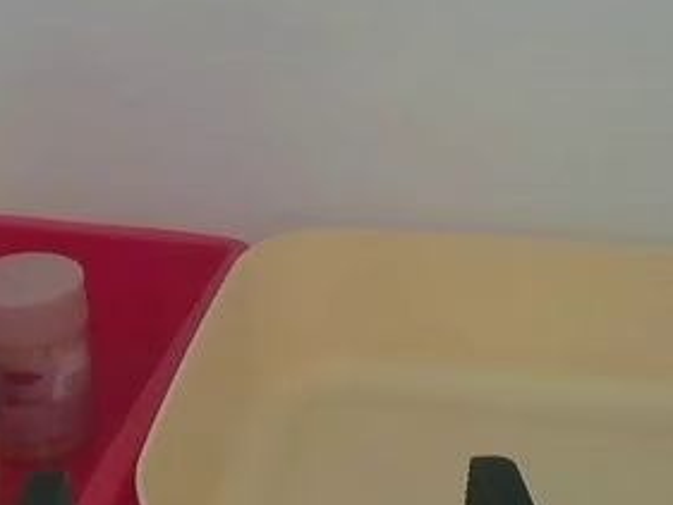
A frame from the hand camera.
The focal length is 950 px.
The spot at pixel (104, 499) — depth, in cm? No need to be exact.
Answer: 29 centimeters
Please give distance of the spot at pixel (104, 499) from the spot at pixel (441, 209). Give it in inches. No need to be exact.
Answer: 12 inches
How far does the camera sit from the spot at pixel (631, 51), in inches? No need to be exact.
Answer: 19 inches
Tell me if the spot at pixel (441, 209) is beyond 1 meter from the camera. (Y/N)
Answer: N
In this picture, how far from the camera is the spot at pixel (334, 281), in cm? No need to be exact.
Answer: 48 centimeters
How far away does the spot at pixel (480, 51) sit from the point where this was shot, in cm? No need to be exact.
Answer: 50 centimeters
